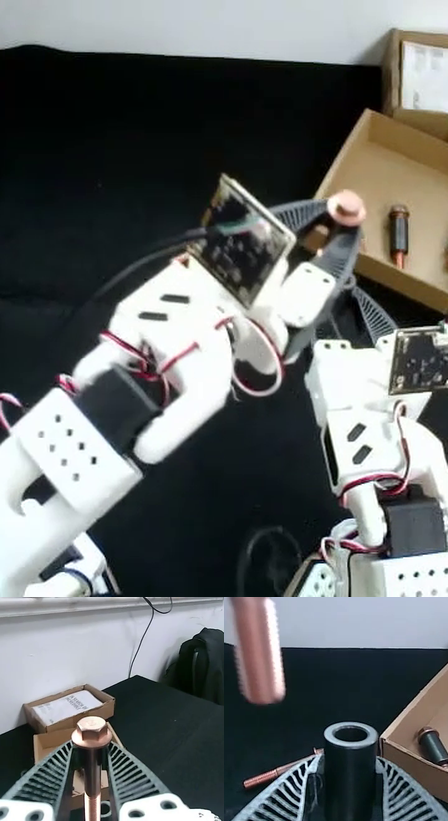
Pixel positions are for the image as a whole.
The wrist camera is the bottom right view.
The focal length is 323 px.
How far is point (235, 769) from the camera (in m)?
0.318
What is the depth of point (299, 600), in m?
0.454
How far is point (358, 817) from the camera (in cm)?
12.5
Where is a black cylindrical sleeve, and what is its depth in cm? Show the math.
Location: (350, 783)
Edges: (324, 775), (376, 775)
Size in the image = 376 - 324 = 52 px
True size ≈ 1.9 cm
Depth = focal length · true size / size in the image = 323 · 1.9 / 52 = 11.8 cm
